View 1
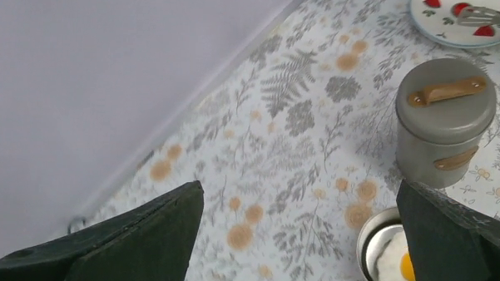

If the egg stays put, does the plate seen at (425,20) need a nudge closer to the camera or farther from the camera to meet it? closer
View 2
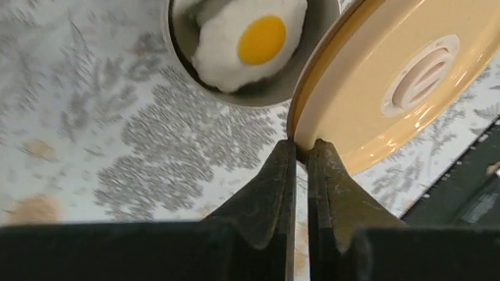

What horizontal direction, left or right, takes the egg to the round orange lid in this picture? right
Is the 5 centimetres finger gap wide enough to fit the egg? no
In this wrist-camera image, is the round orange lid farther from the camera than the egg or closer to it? closer
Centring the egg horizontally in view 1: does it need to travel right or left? left
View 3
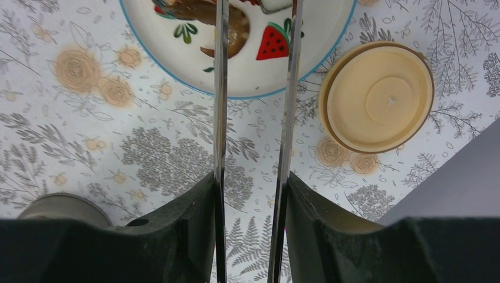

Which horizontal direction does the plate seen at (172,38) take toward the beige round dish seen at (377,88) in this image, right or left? right
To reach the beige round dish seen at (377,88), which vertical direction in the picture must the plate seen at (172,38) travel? down
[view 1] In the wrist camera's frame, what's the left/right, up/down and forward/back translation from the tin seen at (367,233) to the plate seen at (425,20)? 13.8 centimetres to the right / 33.7 centimetres up / 18.5 centimetres forward
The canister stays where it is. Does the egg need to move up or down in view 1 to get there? up
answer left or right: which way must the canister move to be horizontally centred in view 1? left
